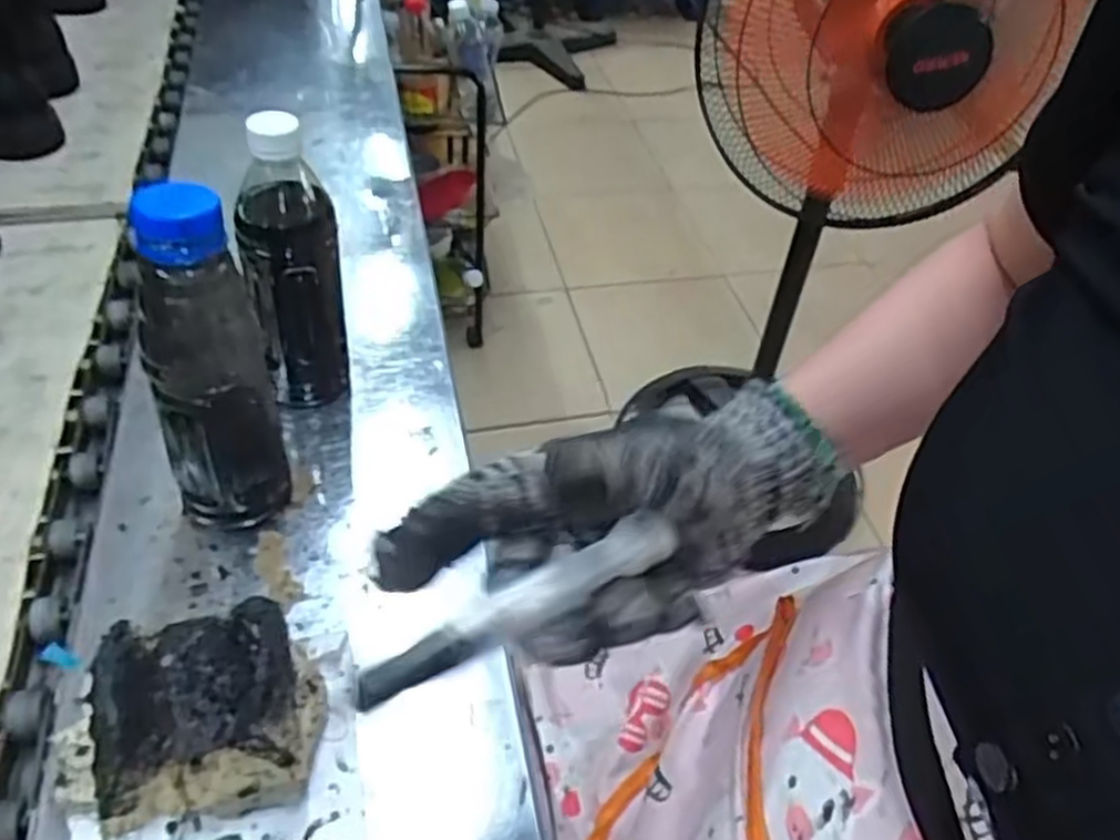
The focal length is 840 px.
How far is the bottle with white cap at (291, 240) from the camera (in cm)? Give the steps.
Opposite edges: (274, 109), (301, 407)
Physical span parallel to the image plane ≈ 20.3 cm
Span in pixels = √((301 - 274)² + (407 - 109)²) = 299 px
Depth = focal length · physical span / span in pixels = 840 · 20.3 / 299 = 57.0 cm
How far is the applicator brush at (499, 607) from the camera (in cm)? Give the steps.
Opposite edges: (352, 701), (671, 525)
Physical span parallel to the image plane ≈ 12.5 cm
Span in pixels = √((671 - 352)² + (701 - 525)²) = 364 px
Depth = focal length · physical span / span in pixels = 840 · 12.5 / 364 = 28.8 cm
